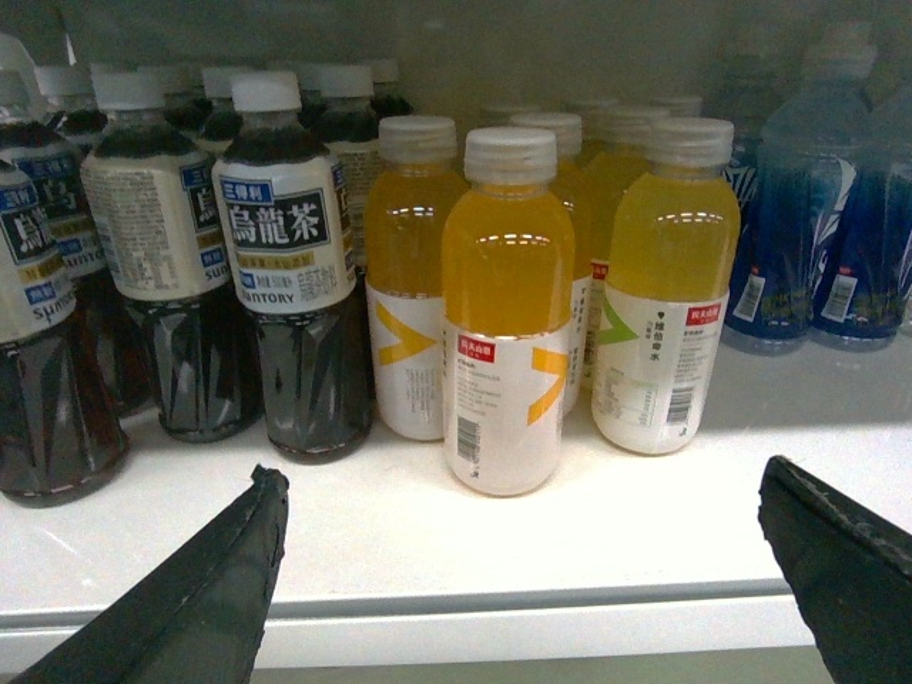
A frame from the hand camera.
Taken left-right from the claw, the bottle at (676, 224) is located 9.0cm right.
The bottle at (676, 224) is at a depth of 27.7cm.
